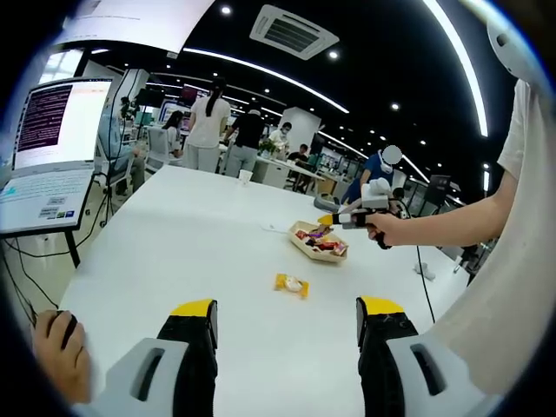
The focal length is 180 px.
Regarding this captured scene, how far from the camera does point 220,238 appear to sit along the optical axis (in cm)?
44.5

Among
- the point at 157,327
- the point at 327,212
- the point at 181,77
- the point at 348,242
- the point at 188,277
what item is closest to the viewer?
the point at 157,327

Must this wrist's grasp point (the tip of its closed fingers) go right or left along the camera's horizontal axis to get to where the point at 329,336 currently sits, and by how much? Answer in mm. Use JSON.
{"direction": "right", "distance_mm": 84}

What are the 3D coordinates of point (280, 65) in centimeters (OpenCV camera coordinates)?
(-6.8, -300.4, 281.5)

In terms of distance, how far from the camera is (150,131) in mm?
1526

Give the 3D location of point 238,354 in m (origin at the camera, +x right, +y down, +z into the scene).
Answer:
(-0.061, 0.191, 0.191)

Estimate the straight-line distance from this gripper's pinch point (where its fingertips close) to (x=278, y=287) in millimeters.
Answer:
250

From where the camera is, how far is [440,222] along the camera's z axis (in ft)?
0.894

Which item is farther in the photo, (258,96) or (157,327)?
(258,96)

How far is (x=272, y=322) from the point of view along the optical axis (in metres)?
0.266

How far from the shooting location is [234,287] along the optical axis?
1.021 ft

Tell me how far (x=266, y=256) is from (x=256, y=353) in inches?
10.14

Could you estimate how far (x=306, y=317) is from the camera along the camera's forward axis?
29.9 centimetres

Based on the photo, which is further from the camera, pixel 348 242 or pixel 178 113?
pixel 178 113

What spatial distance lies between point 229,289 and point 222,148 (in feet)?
8.707

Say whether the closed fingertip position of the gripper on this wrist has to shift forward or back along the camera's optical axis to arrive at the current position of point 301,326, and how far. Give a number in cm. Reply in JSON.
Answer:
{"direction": "forward", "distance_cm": 15.2}

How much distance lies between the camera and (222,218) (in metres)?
0.549

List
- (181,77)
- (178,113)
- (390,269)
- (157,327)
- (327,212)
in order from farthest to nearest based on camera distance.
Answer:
1. (181,77)
2. (178,113)
3. (327,212)
4. (390,269)
5. (157,327)

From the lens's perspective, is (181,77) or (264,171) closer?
(264,171)

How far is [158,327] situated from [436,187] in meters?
2.570

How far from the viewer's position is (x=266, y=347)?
216mm

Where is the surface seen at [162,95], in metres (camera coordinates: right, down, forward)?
(-2.267, -2.242, 2.343)

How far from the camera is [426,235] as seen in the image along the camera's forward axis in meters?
0.294

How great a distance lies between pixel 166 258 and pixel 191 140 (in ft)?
5.657

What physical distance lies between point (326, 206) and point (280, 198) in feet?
0.947

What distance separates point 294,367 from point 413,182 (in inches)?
250.34

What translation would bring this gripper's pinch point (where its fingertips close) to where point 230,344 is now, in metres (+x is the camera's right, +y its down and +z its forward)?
(-0.071, 0.131, 0.078)
